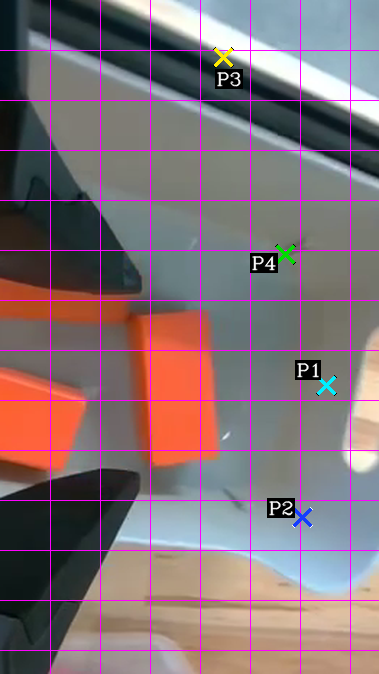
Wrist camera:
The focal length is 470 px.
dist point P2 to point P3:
20 cm
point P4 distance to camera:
23 cm
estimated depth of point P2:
19 cm
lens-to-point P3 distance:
21 cm
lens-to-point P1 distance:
21 cm
